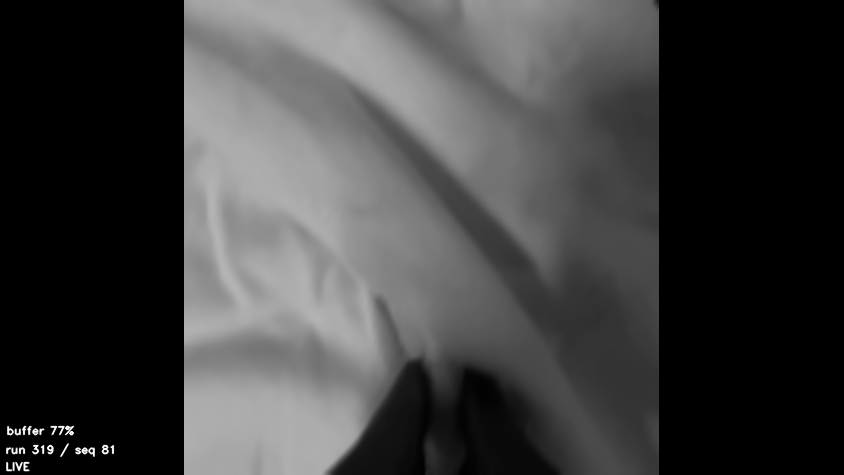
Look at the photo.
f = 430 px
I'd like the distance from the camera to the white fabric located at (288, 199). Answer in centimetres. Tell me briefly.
The depth is 12.5 centimeters.

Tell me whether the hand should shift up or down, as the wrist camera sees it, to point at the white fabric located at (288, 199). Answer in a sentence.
Go up to aim at the white fabric located at (288, 199).

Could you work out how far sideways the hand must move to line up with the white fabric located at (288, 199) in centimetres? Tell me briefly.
4.5 centimeters to the left or so.

